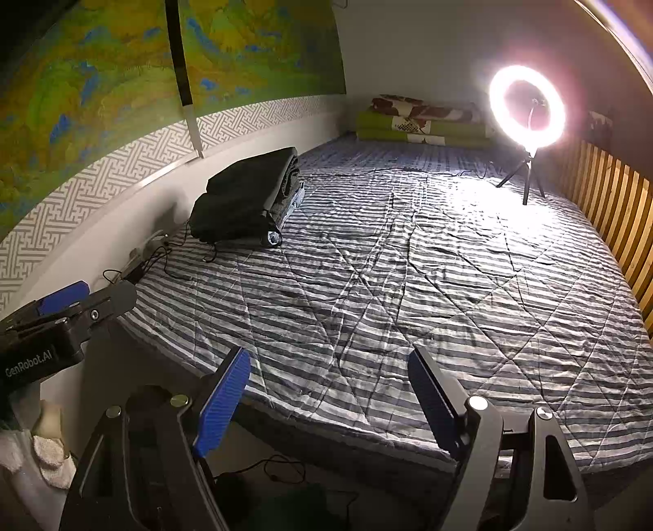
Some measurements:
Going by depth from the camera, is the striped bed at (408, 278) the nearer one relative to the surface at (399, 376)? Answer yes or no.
No.

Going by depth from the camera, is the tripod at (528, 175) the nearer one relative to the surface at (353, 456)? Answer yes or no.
No.

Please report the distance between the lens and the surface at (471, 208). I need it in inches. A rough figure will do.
About 21 inches.

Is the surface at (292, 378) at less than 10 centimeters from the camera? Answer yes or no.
No.

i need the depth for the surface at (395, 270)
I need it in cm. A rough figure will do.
Roughly 40 centimeters.

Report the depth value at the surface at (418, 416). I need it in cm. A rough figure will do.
22 centimeters.

